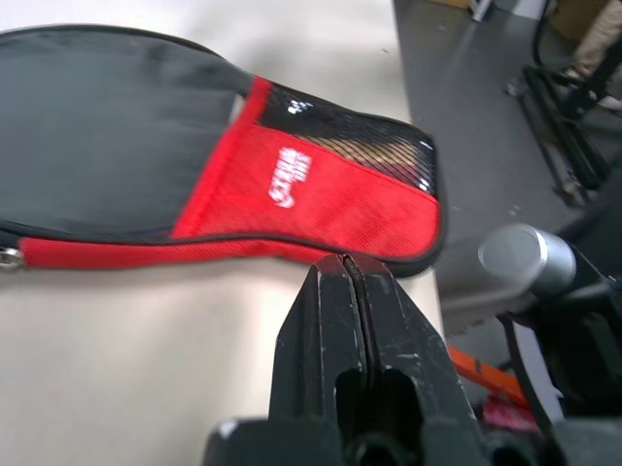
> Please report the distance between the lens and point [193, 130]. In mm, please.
211 mm.
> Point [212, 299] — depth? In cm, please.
Roughly 16.4 cm.
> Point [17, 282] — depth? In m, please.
0.152 m or so.
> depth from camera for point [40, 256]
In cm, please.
It's about 15.0 cm away.
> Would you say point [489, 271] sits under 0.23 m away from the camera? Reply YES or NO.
NO
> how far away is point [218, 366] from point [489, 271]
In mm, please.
Roughly 307 mm.
